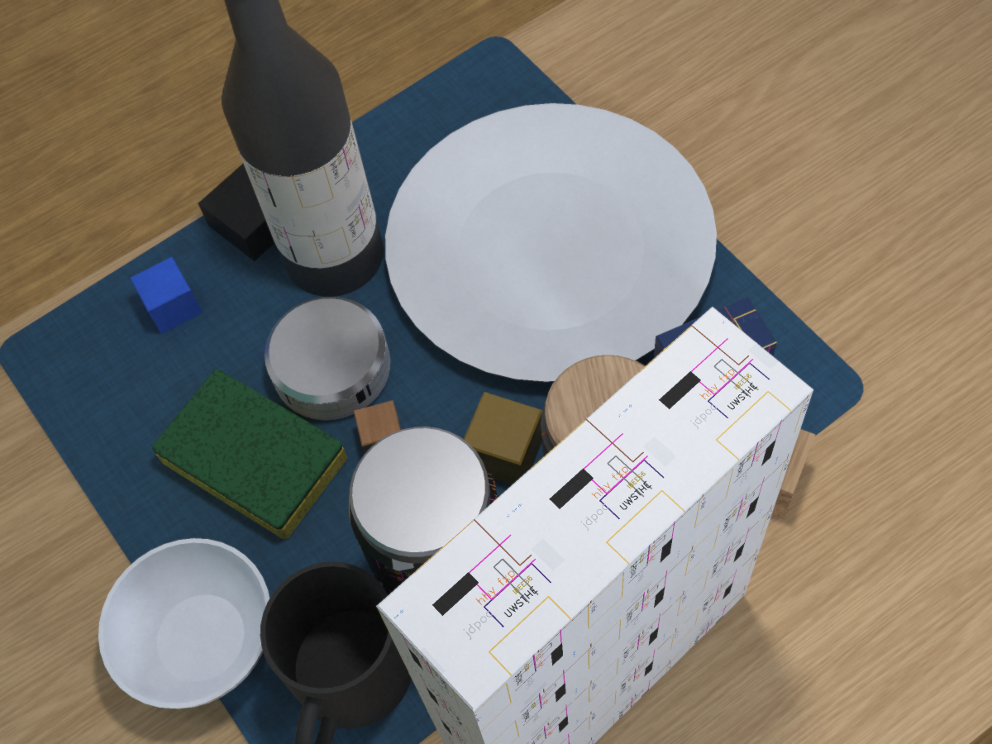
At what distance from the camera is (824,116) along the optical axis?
1006mm

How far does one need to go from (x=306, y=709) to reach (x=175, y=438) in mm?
236

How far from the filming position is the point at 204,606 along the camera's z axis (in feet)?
2.78

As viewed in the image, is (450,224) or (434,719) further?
(450,224)

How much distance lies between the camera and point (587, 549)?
1.782 feet

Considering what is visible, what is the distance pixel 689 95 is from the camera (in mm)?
1024

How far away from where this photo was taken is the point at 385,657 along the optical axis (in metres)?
0.74

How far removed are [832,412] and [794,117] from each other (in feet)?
0.84

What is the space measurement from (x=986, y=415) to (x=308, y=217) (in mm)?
479

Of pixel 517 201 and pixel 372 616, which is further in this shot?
pixel 517 201

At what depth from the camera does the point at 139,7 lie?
85.06 inches

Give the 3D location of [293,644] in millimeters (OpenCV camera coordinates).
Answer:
(-128, 172, 815)

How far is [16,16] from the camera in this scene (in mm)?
2170

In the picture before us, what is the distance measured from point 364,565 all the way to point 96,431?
0.731 feet

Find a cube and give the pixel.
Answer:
(376, 423)

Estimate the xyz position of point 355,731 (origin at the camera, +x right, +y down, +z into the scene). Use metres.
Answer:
(-0.088, 0.225, 0.808)

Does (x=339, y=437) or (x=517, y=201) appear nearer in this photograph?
(x=339, y=437)

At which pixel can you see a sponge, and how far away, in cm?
[250,453], 87.4 cm

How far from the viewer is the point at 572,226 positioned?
96.7 centimetres
